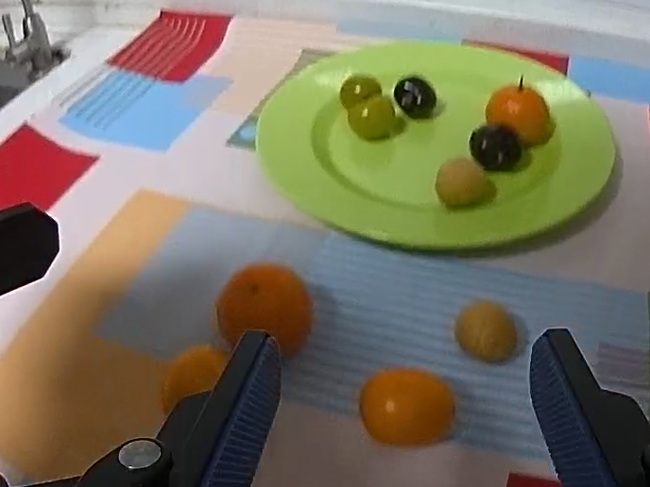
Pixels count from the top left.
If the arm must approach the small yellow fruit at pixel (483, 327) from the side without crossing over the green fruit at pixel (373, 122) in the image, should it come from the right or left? Right.
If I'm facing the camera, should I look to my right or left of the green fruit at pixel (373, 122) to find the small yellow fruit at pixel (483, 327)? Left.
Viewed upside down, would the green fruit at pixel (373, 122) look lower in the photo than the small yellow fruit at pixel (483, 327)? Yes.
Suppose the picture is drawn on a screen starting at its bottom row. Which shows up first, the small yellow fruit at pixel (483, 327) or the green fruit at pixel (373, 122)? The small yellow fruit.
